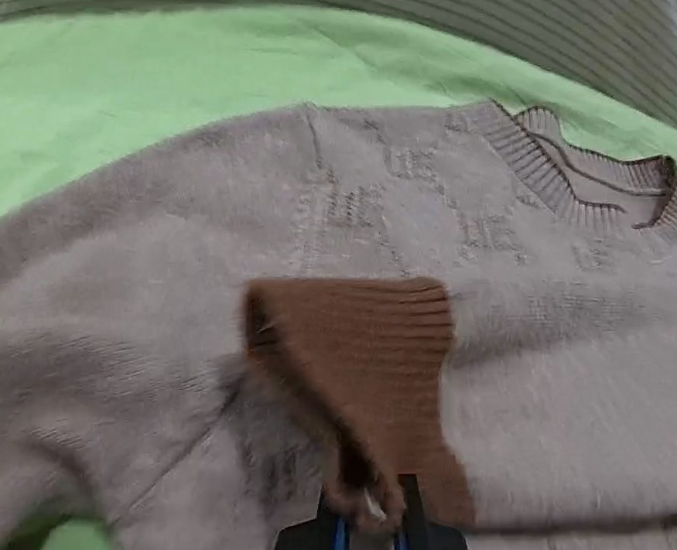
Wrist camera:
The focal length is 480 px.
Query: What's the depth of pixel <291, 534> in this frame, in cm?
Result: About 8.3 cm.
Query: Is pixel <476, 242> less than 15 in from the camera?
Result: Yes.
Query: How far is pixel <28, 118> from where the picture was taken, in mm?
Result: About 203 mm.
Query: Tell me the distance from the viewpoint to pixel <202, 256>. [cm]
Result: About 15.4 cm.
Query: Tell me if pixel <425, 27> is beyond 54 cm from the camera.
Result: No.
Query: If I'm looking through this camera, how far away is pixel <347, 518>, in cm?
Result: About 9.0 cm.
